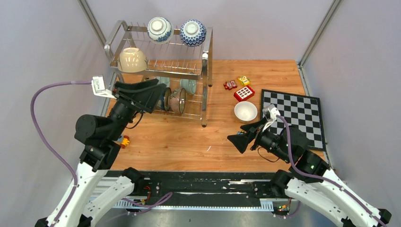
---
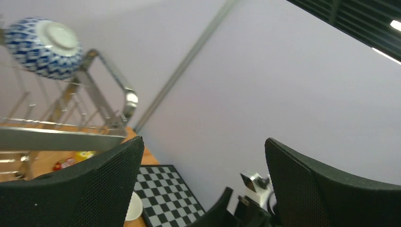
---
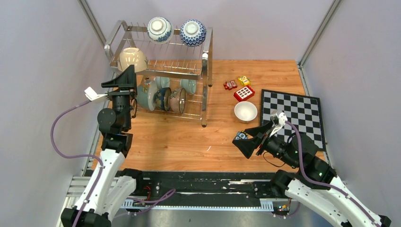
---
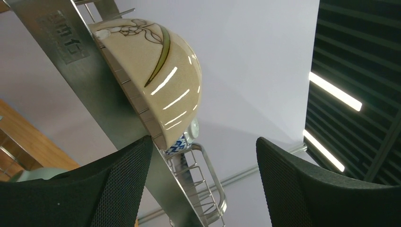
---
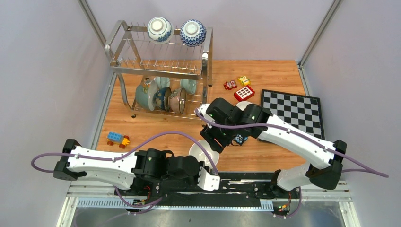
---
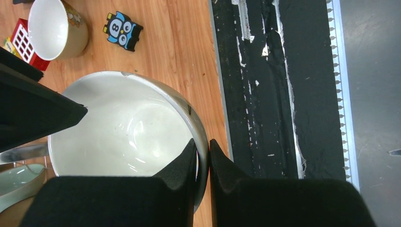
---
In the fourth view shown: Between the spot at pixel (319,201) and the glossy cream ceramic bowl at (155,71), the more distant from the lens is the glossy cream ceramic bowl at (155,71).
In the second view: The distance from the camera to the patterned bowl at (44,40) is 32.7 cm.
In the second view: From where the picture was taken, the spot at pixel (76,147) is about 26.1 cm away.
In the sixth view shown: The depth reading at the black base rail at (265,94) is 28.6 cm.
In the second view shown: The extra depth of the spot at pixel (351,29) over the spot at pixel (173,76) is 155.3 cm.
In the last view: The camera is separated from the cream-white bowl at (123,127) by 17.7 cm.
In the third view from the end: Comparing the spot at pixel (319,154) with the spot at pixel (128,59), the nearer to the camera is the spot at pixel (128,59).
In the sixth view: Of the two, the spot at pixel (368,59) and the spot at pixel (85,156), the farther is the spot at pixel (368,59).
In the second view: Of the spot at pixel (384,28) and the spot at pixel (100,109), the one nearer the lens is the spot at pixel (100,109).
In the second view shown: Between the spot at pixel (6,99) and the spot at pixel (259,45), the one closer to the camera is the spot at pixel (6,99).
